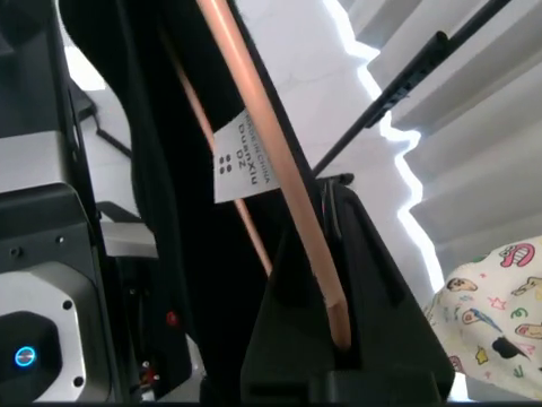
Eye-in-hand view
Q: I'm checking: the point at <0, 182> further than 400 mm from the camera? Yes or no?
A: No.
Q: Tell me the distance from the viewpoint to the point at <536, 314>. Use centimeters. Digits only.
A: 46.6
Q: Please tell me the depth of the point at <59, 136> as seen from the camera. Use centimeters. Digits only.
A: 33.9
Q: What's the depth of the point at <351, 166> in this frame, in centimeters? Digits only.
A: 136.7
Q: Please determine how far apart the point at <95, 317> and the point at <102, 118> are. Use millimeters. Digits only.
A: 1014
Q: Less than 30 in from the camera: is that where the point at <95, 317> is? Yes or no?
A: Yes.
